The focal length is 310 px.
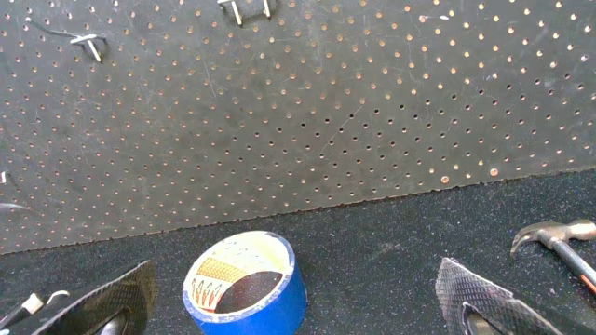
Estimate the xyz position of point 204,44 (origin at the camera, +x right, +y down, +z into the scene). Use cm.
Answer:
(-9.1, -12.5, 30.1)

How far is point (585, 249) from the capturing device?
9.52 inches

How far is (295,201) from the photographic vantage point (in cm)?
36.3

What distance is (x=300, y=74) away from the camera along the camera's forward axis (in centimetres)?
30.2

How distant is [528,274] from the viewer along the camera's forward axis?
9.35 inches

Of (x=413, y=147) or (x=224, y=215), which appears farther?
(x=224, y=215)

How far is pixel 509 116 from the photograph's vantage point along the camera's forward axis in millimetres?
296

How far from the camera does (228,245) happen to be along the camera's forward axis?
28.6 cm

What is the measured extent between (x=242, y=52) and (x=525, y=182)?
0.323m

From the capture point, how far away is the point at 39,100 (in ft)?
1.132

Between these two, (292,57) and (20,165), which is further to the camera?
(20,165)

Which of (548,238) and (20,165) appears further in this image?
(20,165)

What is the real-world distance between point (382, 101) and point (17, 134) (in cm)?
42.9

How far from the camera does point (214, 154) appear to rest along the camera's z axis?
35.2 centimetres

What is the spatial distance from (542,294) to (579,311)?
0.79 inches

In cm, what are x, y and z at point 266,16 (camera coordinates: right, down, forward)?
(-2.8, -14.4, 28.3)

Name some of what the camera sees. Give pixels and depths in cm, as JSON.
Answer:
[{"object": "blue tape roll", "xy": [244, 285], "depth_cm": 29.1}]

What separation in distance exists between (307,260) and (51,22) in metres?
0.354
